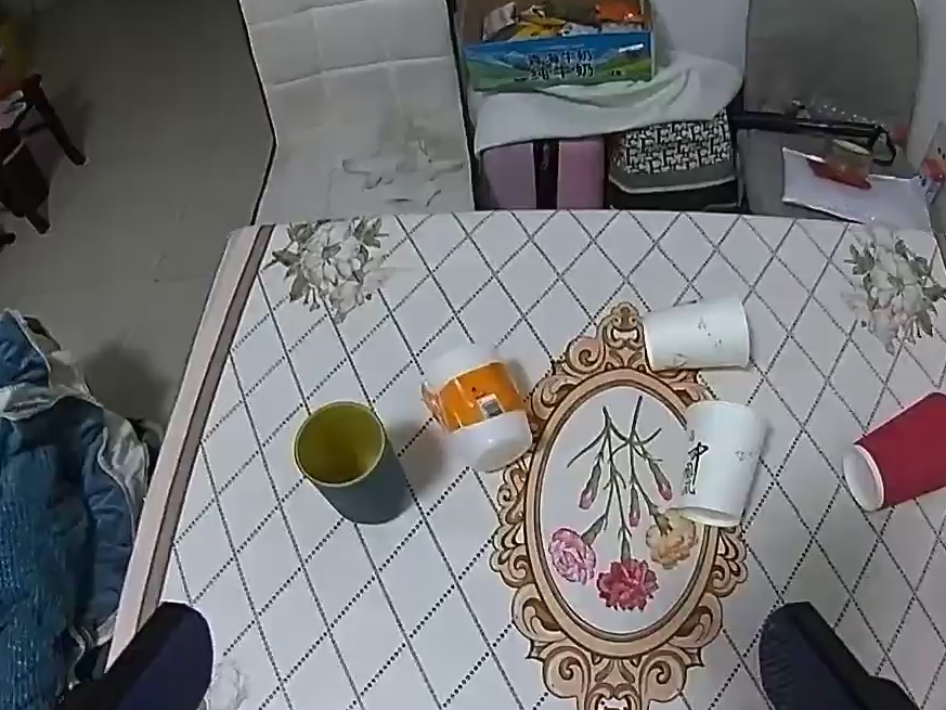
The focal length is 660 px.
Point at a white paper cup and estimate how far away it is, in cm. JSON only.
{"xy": [724, 431], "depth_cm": 49.8}
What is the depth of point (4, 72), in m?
1.576
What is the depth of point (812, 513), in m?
0.521
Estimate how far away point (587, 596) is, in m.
0.510
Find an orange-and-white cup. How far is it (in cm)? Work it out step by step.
Location: (470, 392)
Edges: (446, 352), (513, 459)
Size in the image = sqrt((513 - 446)^2 + (459 - 352)^2) = 126 px
Physical size: about 10.3 cm
Depth = focal length * physical size / size in the image = 660 * 10.3 / 126 = 54.0 cm
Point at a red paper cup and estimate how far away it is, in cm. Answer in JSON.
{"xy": [922, 451], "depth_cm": 46.5}
